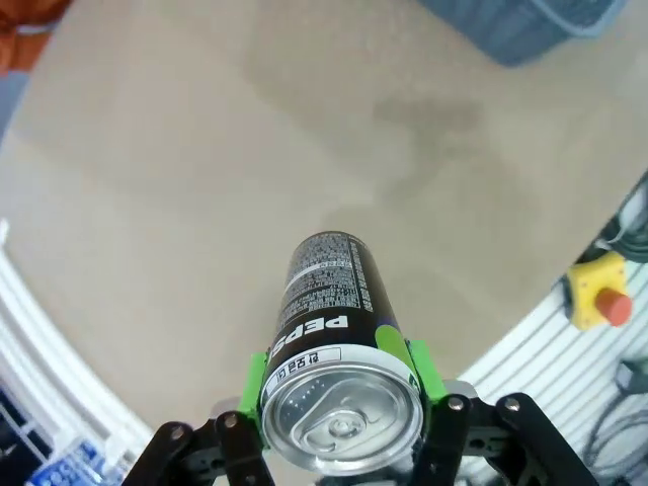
1. For the log: distance between the spot at (71, 265) and the spot at (258, 118)? Measure in cm.
Roughly 28 centimeters
2. Could you check which is nearer to the camera, the spot at (71, 265) or the spot at (477, 431)?
The spot at (477, 431)
3. Distance from camera: which is greater, the spot at (390, 157) or the spot at (203, 387)?
The spot at (203, 387)
4. which is nearer, the spot at (390, 161) or the spot at (501, 361)
The spot at (390, 161)
5. Checking: how far is the spot at (258, 118) from my camera right now? Measure in cm.
Roughly 29 centimeters
